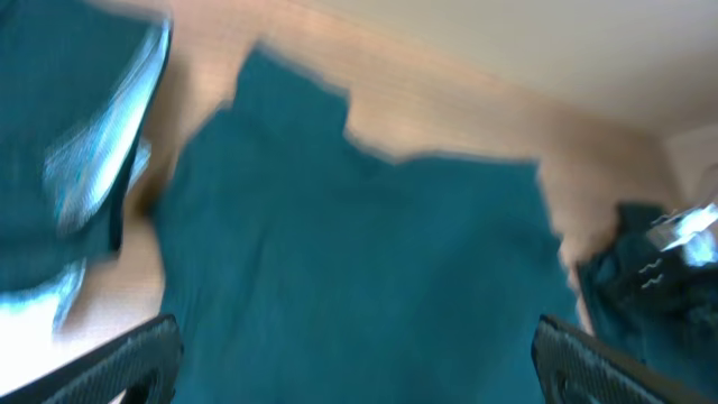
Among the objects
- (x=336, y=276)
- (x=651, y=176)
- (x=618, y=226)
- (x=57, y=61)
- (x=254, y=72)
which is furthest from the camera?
(x=651, y=176)

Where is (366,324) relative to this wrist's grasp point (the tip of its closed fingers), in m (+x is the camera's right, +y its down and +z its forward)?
(0.007, 0.092, 0.280)

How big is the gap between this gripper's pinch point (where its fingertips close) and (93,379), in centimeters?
5.6

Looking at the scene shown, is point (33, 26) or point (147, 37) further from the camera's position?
point (147, 37)

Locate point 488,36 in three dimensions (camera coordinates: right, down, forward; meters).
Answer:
(0.196, -0.254, 0.551)

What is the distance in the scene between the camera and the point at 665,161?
861 mm

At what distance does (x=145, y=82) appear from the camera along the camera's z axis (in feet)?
0.97

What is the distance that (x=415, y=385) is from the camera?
0.38 m

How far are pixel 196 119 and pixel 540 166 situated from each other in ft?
1.75

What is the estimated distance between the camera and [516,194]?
0.56 metres

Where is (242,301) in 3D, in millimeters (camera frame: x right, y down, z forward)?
(-106, 89, 328)

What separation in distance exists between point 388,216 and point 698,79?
2.240 feet

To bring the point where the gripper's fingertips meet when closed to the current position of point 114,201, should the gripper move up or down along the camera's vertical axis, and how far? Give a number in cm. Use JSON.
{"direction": "up", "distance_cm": 3.5}

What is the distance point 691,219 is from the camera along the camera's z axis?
0.45 meters

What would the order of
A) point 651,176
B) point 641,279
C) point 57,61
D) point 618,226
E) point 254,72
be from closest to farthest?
point 57,61 → point 254,72 → point 641,279 → point 618,226 → point 651,176

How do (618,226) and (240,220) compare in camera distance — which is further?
(618,226)

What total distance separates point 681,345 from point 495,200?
1.406 feet

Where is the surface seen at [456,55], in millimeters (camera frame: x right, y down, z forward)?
(155, -239, 588)

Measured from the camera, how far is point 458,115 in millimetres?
558

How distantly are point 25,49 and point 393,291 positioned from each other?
370 mm

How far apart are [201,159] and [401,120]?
26.4 centimetres

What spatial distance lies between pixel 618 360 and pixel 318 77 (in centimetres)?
44.3

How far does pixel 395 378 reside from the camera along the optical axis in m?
0.37

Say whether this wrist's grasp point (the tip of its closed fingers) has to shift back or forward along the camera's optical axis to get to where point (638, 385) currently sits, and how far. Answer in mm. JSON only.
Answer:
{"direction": "back", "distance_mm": 34}

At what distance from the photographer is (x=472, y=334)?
43.4 cm

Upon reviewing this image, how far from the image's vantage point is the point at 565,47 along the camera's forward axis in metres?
0.58

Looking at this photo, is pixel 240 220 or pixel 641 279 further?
pixel 641 279
